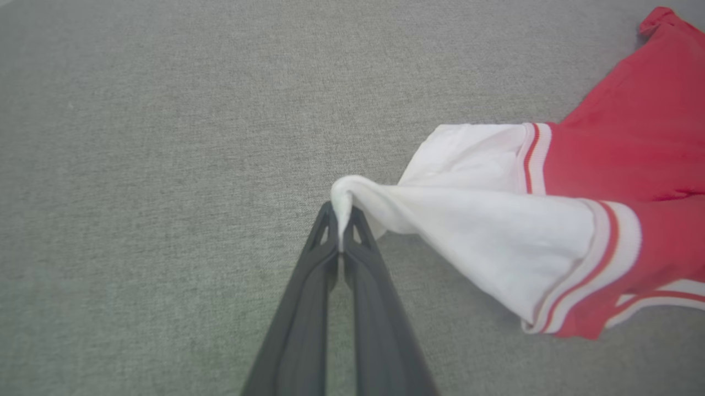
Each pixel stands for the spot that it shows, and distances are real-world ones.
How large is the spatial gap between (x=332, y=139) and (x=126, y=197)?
4.68 inches

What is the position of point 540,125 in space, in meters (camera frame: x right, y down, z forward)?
(0.119, -0.040, 0.168)

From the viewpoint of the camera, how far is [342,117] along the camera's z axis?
176mm

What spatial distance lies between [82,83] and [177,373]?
211 mm

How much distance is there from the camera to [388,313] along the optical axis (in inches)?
2.39

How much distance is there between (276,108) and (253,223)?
3.15 inches

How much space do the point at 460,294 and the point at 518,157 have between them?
0.085 meters

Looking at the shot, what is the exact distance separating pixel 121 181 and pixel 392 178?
0.153m

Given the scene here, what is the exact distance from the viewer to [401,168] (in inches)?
6.32

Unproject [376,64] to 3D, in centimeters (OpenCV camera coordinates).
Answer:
(1.8, -9.4, 20.2)

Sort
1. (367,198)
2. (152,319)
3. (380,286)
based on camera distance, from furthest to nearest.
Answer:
(152,319), (367,198), (380,286)

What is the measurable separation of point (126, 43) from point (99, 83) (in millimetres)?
50

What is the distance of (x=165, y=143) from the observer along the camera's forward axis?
6.31 inches

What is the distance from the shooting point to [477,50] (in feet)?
0.707

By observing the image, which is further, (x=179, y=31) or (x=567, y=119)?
(x=179, y=31)

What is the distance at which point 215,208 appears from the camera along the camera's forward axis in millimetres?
143

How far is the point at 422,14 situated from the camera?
0.788ft

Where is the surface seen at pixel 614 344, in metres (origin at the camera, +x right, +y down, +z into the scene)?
(0.135, 0.080, 0.130)

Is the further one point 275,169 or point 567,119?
point 567,119

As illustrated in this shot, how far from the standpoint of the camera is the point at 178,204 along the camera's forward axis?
14.3cm

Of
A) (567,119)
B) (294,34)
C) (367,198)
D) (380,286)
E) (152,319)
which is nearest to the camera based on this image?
(380,286)

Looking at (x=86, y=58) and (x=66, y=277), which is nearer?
(x=66, y=277)

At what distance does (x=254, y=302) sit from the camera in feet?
0.414
